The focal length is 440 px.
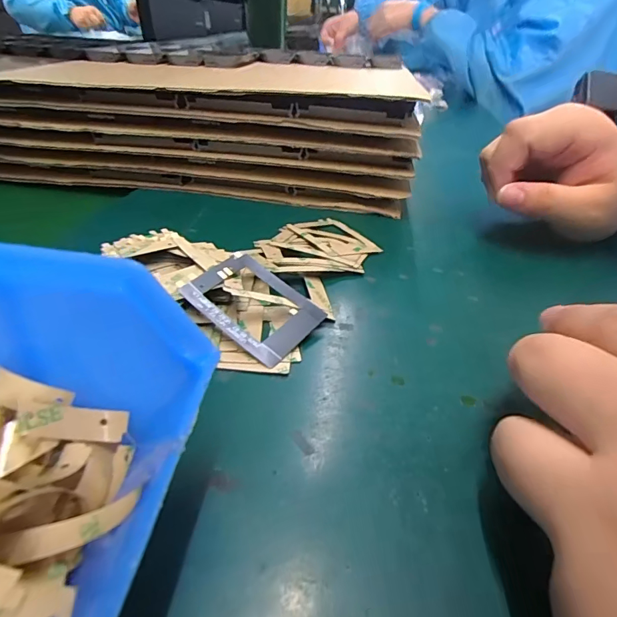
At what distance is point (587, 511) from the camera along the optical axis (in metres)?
0.09

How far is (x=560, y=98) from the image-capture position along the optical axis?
29.51 inches

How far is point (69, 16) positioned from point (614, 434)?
210.2 cm

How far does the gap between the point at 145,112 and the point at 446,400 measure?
268 millimetres

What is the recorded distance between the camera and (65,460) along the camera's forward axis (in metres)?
0.11

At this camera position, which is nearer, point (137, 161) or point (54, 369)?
point (54, 369)

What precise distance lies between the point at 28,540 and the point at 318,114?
279 millimetres

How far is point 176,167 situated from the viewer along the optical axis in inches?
12.22

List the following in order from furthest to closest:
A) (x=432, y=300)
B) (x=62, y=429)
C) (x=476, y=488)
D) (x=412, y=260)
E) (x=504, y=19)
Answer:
(x=504, y=19), (x=412, y=260), (x=432, y=300), (x=476, y=488), (x=62, y=429)

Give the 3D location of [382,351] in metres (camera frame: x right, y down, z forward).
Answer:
(0.031, 0.018, 0.184)

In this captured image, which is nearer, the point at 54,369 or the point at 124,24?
the point at 54,369

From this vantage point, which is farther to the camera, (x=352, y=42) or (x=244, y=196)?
(x=352, y=42)

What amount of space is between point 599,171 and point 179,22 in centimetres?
107.7

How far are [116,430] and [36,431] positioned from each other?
0.061 ft

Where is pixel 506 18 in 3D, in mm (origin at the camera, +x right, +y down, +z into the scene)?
(367, -537, 807)

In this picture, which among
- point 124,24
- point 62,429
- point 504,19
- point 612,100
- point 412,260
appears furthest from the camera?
point 124,24

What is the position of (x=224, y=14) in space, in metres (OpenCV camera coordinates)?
(-0.249, -0.877, 1.299)

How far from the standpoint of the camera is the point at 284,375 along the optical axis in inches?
6.60

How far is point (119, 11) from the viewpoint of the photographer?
1937 millimetres

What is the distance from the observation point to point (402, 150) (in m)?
0.29

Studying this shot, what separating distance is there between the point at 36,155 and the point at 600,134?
37.4cm

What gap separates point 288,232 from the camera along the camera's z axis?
268mm

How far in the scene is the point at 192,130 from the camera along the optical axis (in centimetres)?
29.7
